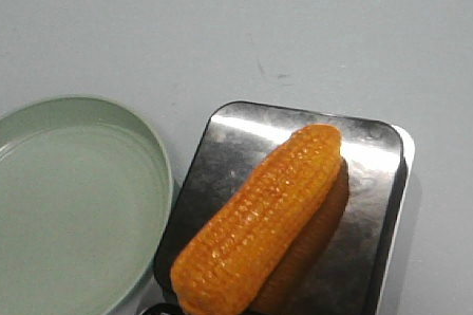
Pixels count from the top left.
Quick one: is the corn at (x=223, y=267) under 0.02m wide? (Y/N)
N

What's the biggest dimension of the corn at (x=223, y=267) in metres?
Approx. 0.135m

